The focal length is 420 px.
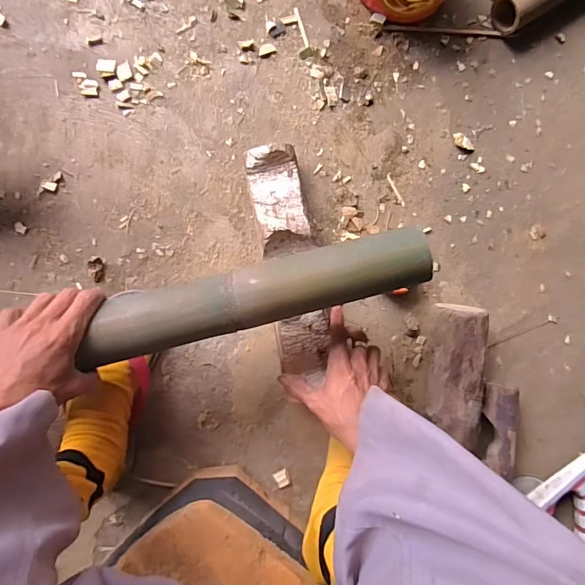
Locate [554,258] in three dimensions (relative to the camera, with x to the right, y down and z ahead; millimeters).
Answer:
(375, -50, 580)

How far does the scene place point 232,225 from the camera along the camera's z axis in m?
0.56

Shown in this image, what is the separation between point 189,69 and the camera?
0.54 meters

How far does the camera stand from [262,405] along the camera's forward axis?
57.1 centimetres

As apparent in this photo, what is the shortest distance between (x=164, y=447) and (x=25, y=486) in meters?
0.24

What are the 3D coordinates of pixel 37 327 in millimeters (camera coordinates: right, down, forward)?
(-215, 27, 384)

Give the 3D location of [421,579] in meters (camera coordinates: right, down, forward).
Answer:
(0.068, 0.146, 0.233)

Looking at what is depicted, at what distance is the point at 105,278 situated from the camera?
55.4 centimetres

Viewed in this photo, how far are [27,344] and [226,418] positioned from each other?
10.37 inches

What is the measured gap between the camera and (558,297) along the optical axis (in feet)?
1.90

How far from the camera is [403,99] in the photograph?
0.56m

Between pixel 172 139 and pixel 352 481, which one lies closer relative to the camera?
pixel 352 481

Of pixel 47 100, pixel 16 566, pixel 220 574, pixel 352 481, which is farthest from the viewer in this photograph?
pixel 47 100

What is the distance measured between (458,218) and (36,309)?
504mm

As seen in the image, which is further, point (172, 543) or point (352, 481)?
point (172, 543)

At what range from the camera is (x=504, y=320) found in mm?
577

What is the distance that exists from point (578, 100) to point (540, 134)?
8.0 centimetres

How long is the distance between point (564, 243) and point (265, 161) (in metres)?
0.44

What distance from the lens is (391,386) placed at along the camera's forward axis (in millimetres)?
578

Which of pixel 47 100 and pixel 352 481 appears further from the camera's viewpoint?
pixel 47 100

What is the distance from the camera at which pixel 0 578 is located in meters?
0.25

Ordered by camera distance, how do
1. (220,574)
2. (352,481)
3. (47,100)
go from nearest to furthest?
(352,481) → (220,574) → (47,100)

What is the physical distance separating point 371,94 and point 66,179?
1.347 ft
